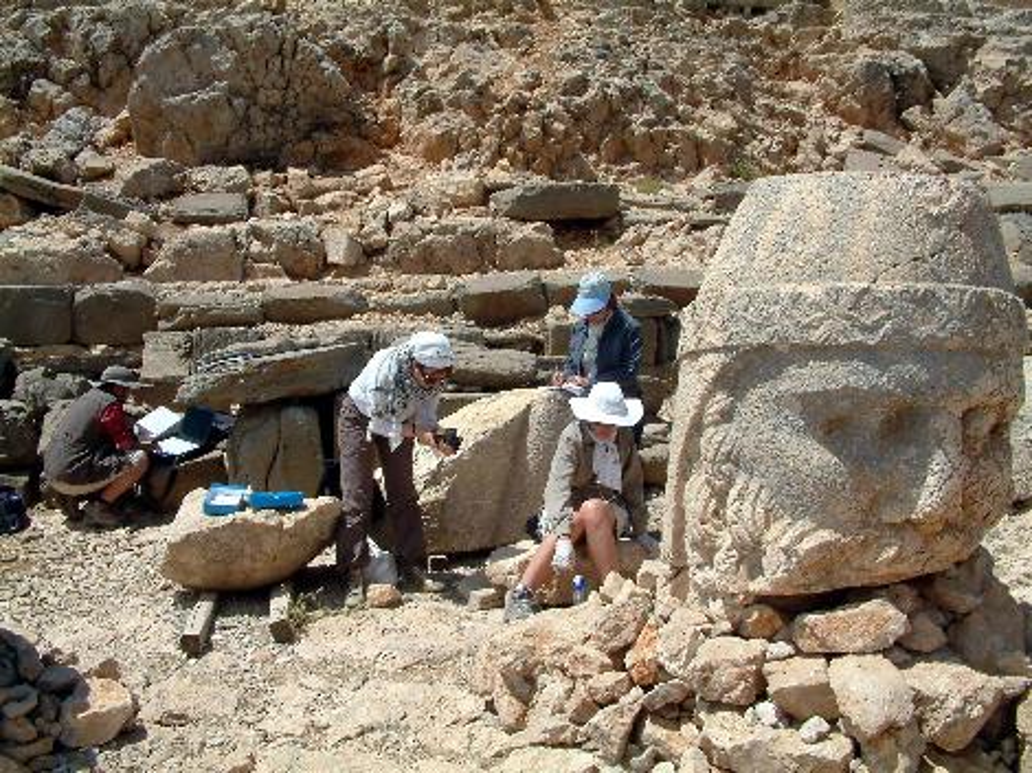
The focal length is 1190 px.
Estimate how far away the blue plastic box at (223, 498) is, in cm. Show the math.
Edges: (203, 501), (247, 501)
Physical size ≈ 23.1 cm
Size in the image = 247 − 203 = 44 px
Distance from the camera = focal length × physical size ÷ size in the image = 1190 × 23.1 ÷ 44 = 624.8 cm
